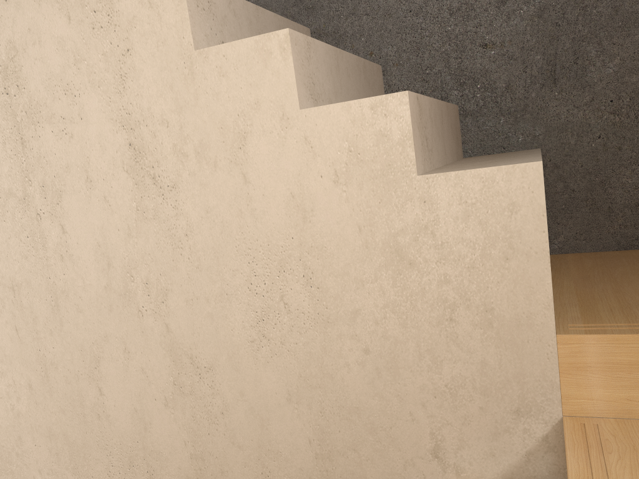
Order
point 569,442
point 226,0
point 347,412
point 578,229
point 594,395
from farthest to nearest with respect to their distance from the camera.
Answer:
point 578,229 → point 226,0 → point 347,412 → point 594,395 → point 569,442

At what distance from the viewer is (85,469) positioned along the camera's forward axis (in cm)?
173

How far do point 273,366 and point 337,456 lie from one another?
28 centimetres

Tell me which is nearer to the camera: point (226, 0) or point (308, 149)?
point (308, 149)

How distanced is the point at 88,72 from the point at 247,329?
0.79 m

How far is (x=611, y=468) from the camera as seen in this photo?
0.97 m

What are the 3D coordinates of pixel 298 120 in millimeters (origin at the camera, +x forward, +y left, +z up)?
(1264, 48, 273)

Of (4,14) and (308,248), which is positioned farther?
(4,14)

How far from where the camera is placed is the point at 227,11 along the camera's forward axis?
4.88 feet

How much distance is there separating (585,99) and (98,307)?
162cm

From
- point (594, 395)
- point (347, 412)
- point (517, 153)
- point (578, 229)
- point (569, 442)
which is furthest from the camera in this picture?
point (578, 229)

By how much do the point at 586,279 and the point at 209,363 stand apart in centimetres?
105

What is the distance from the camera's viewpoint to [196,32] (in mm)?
1341

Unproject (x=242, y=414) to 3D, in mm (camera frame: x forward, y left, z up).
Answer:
(1474, 205, -466)

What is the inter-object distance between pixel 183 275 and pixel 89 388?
0.52 m

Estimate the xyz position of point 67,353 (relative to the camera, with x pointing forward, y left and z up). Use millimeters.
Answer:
(1669, 761, -345)

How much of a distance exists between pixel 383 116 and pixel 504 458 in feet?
2.64

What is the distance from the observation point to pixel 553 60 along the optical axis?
5.79 ft

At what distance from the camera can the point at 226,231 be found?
1388 millimetres

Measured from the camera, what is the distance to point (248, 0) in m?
2.10

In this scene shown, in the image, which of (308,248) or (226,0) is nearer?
(308,248)

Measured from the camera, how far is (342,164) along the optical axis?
1.25 meters

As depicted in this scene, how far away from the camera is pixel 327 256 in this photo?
4.27 ft
